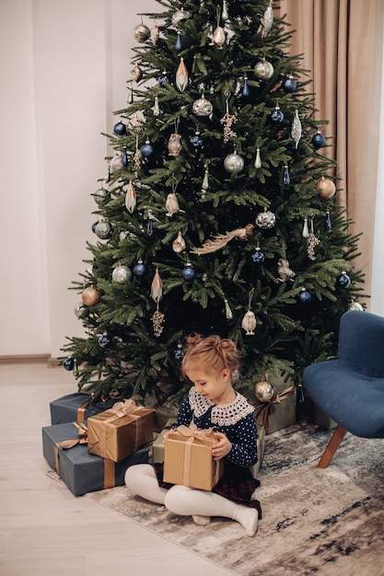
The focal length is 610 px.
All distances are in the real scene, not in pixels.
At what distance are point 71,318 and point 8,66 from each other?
1449 millimetres

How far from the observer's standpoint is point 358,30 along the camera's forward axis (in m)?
2.84

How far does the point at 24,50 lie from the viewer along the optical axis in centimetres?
336

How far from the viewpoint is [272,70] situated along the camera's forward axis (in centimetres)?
229

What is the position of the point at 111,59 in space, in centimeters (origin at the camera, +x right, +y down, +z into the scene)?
(-44, -126, 335)

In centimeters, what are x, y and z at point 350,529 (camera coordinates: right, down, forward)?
(50, 76, 192)

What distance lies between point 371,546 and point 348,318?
2.70 feet

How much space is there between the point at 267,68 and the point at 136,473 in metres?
1.54

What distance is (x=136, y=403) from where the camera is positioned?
101 inches

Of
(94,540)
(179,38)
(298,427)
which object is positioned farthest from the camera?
(298,427)

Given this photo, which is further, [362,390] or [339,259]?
[339,259]

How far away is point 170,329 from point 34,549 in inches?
37.8

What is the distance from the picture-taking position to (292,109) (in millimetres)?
2385

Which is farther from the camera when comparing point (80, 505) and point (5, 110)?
point (5, 110)

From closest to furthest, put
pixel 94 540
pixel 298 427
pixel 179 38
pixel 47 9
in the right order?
pixel 94 540 < pixel 179 38 < pixel 298 427 < pixel 47 9

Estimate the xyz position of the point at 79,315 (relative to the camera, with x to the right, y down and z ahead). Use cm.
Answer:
(-50, 12, 271)

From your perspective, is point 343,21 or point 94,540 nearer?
point 94,540

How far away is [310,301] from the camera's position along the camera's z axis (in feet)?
8.41

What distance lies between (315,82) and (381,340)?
4.52 ft

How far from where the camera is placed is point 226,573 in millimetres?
1710

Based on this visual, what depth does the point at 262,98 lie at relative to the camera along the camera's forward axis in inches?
92.5

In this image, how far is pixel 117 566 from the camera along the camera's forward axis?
175cm

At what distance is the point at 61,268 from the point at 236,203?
4.93 ft
